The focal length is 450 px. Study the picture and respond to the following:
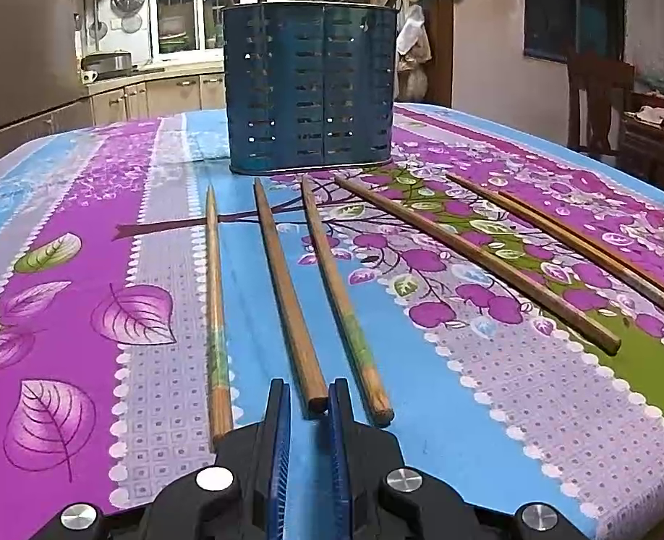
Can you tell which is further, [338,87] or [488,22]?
[488,22]

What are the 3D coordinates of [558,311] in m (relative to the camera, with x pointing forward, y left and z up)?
(0.176, -0.099, -0.018)

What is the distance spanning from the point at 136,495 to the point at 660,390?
180 mm

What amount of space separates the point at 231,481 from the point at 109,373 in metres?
0.089

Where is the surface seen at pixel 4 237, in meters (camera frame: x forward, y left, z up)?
(0.249, 0.226, 0.024)

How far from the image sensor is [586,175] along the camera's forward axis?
383 millimetres

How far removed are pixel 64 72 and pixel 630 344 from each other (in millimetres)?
1344

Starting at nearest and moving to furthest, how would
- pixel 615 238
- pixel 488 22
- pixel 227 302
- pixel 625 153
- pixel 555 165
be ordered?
pixel 227 302
pixel 615 238
pixel 555 165
pixel 625 153
pixel 488 22

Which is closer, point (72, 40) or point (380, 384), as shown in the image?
point (380, 384)

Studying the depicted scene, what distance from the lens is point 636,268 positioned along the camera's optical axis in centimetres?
21.0

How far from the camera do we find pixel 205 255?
222 millimetres

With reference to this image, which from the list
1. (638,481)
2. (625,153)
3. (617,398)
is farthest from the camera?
(625,153)

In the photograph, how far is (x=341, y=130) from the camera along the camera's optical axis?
35.5 cm

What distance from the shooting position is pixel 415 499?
0.071 meters

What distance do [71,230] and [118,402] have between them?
0.176 m

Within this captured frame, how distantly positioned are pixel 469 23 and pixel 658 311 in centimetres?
161.8

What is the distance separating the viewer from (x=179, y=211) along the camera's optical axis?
281 mm

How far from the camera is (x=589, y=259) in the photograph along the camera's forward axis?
22.9 cm

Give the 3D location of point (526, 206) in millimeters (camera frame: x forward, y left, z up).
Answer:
(289, -136, 44)

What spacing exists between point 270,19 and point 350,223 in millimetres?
172

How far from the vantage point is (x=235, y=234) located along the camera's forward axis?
0.804ft

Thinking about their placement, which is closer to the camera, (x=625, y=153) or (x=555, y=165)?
(x=555, y=165)

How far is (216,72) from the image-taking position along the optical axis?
2840 millimetres
